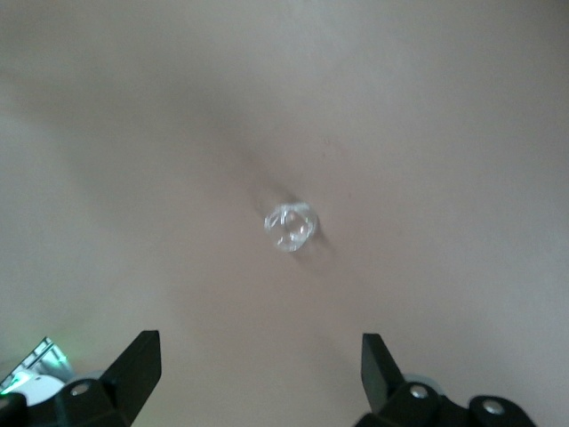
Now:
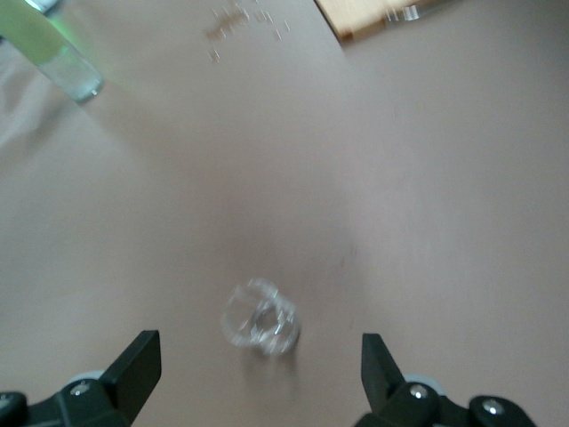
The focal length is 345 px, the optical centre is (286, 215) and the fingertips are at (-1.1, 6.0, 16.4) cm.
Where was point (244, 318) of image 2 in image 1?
[280, 234]
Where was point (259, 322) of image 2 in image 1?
[292, 228]
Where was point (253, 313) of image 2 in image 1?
[284, 225]
